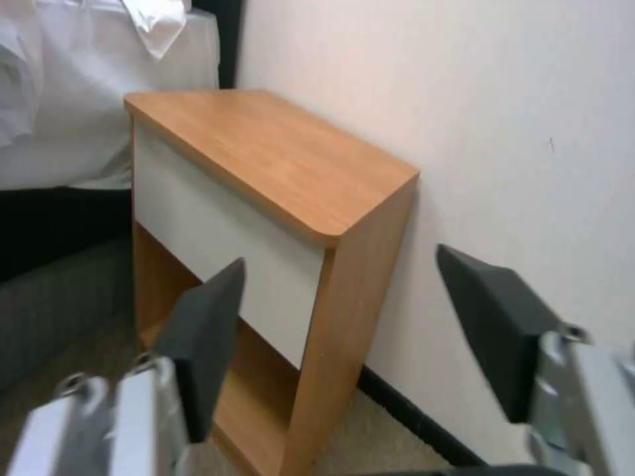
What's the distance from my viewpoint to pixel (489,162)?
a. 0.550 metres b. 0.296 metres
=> a.
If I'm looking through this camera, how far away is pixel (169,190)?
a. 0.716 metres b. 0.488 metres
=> b.
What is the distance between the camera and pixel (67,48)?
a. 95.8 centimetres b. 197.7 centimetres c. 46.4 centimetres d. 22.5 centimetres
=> c.
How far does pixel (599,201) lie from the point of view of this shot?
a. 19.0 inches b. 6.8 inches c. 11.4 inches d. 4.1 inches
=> a.
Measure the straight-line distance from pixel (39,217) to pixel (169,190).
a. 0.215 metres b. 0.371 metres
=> a.
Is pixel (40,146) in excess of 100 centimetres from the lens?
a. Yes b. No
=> b.
